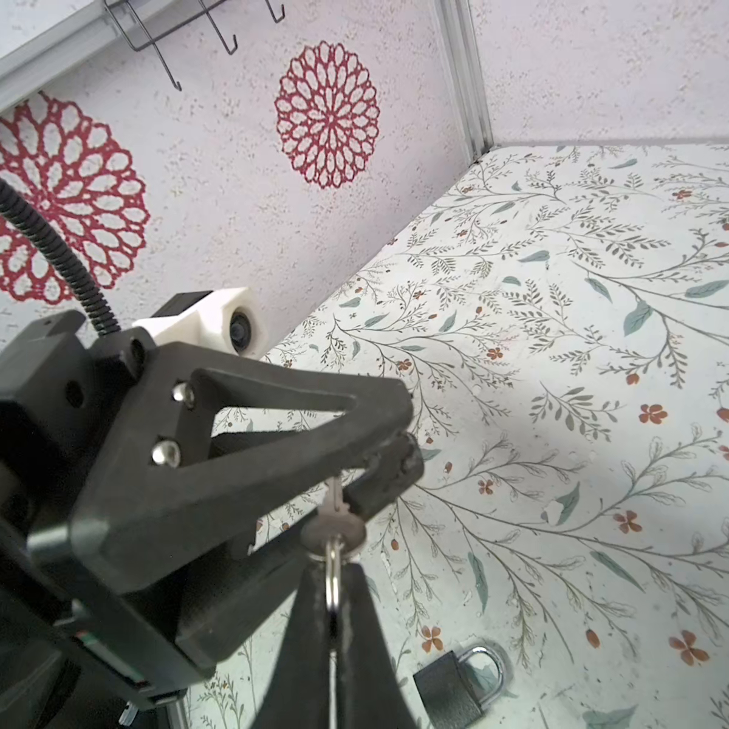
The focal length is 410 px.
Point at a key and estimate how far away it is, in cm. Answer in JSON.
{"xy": [336, 522], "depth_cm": 10.5}
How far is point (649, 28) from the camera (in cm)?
45.6
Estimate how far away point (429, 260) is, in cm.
53.3
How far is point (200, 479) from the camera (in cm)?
9.2
